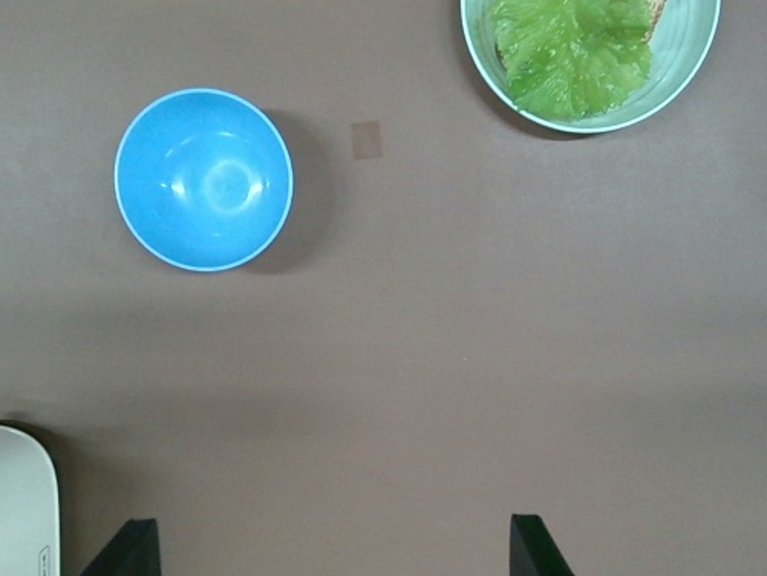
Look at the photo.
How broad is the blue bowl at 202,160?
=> 0.131 metres
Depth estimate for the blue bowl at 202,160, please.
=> 0.476 metres
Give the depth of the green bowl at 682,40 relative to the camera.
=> 0.467 metres
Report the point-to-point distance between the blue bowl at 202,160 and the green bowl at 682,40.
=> 0.394 metres
